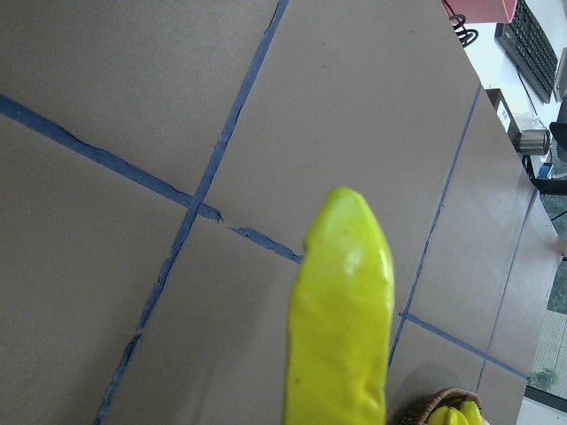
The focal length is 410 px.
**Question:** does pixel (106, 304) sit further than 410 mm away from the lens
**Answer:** no

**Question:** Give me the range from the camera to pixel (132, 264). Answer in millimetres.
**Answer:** Maybe 304 mm.

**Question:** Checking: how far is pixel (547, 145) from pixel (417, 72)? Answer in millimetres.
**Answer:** Straight line: 571 mm.

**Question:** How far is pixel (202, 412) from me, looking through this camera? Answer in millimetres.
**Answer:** I'd say 368 mm.

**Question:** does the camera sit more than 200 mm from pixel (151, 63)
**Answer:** yes

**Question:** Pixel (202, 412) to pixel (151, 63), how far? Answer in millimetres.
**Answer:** The distance is about 295 mm.

